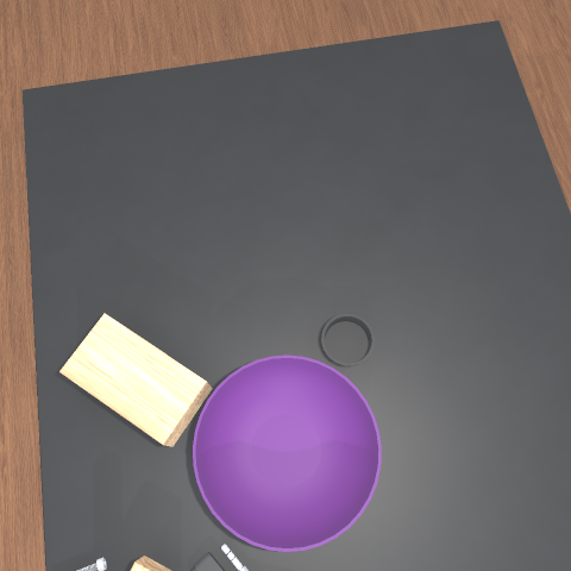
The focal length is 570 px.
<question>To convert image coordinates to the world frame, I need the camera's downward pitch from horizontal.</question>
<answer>72°</answer>
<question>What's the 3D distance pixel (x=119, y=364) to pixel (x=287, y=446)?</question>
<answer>8 inches</answer>
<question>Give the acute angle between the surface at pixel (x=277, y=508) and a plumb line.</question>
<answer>59°</answer>
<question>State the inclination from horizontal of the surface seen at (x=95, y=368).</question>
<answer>0°</answer>
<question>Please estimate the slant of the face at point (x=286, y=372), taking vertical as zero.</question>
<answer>37°</answer>
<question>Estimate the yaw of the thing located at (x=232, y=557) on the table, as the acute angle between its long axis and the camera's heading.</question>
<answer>45°</answer>
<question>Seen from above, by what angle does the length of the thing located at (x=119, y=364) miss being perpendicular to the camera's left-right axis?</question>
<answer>60°</answer>
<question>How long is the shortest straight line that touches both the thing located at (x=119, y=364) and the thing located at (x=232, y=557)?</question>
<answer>5 inches</answer>
